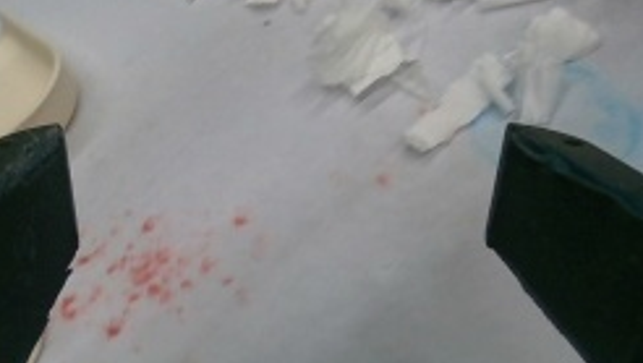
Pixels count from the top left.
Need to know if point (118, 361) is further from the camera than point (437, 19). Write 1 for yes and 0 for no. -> 0
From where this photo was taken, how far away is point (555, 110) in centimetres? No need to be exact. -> 18
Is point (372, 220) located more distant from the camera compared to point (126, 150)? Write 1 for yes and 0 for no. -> 0
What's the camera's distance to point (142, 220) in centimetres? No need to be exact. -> 18
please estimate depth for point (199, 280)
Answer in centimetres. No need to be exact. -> 17
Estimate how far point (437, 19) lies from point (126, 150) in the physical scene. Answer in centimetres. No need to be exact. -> 12
